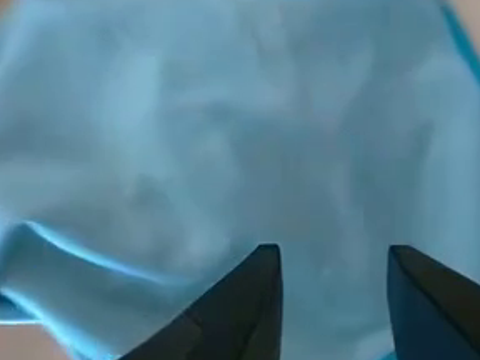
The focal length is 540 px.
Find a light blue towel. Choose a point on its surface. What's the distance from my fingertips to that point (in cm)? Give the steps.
Where the fingertips would meet: pixel (337, 268), depth ≈ 11.0 cm
Light blue towel: pixel (210, 107), depth ≈ 20.0 cm
Forward = object depth - fingertip depth = 20.0 - 11.0 = 9.0 cm
Right of the fingertips ≈ -3.9 cm
Down from the fingertips ≈ -4.4 cm
Straight-line distance = √(forward² + right² + down²) = √(9.0² + (-3.9)² + (-4.4)²) = 10.8 cm
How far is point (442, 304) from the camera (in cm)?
7.8
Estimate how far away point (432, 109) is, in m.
0.21
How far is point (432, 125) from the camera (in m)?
0.21
